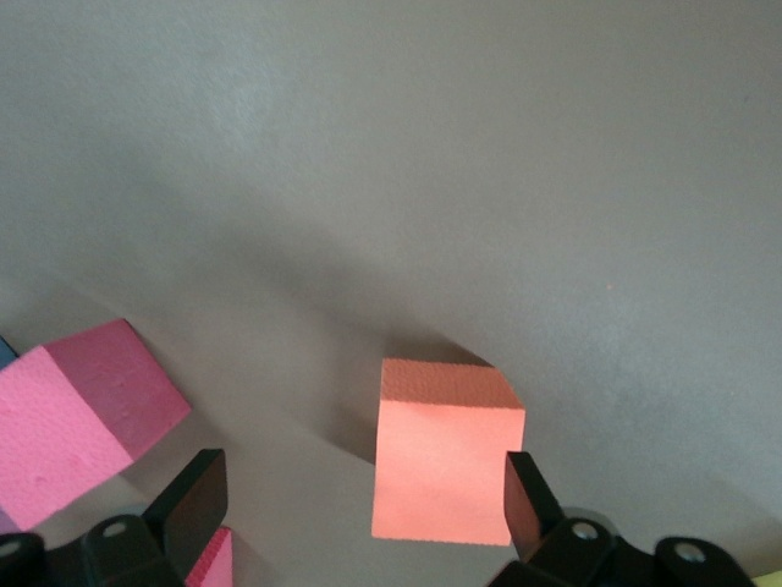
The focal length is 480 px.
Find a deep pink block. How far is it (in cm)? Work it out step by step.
Location: (88, 400)
Endpoints: (22, 356), (103, 481)
Size in the image = sqrt((103 - 22)^2 + (481 - 356)^2) = 149 px
True size ≈ 6.0 cm
Depth = focal length * true size / size in the image = 480 * 6.0 / 149 = 19.3 cm
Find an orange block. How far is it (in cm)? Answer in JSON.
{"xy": [452, 418], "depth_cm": 19.0}
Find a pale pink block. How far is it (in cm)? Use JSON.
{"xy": [218, 563], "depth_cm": 24.5}
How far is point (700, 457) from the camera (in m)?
0.26
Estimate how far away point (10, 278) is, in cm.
24.2
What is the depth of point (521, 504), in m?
0.13
